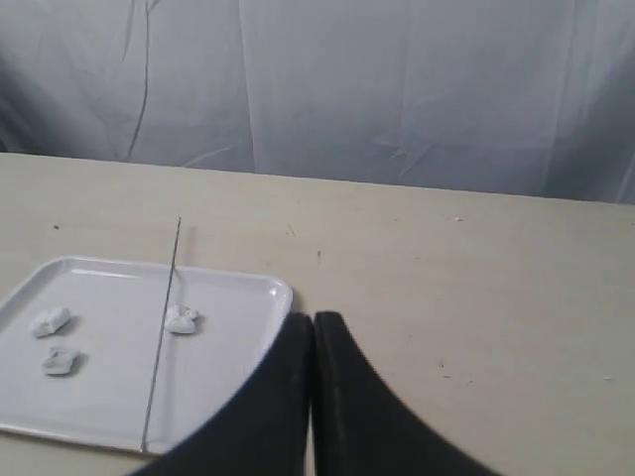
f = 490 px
The spot at pixel (283, 391) lies at roughly 8.1 centimeters from the camera.
Out of the spot at pixel (88, 39) and the spot at pixel (485, 366), the one further from the camera is the spot at pixel (88, 39).
The estimated depth of the spot at pixel (298, 54) from the camera is 69.0 centimeters.
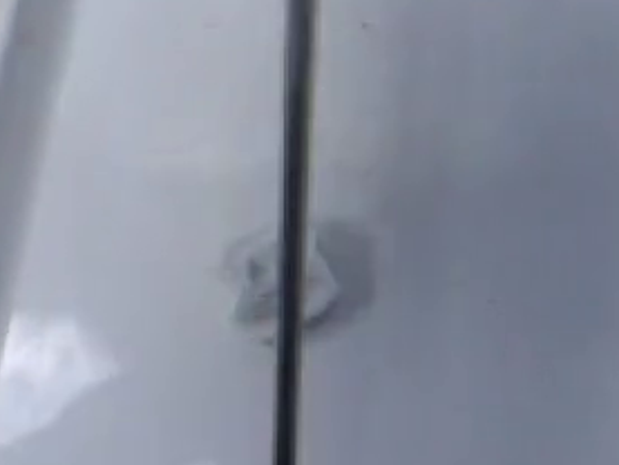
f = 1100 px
The spot at pixel (262, 10) lies at roughly 27.3 centimeters from the camera.
The estimated depth of the spot at pixel (302, 376) from the camera is 22.8 centimeters.
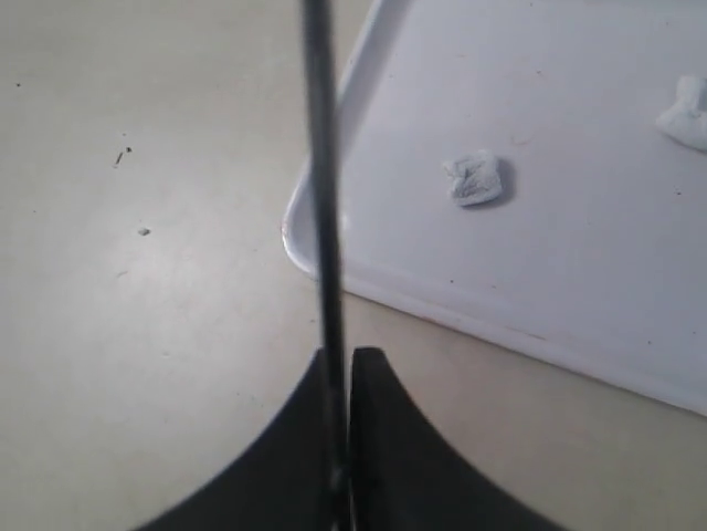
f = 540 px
The spot at pixel (197, 51) lies at roughly 35.9 centimeters from the camera.
The estimated depth of the spot at pixel (29, 466) from the camera is 29.7 centimeters.
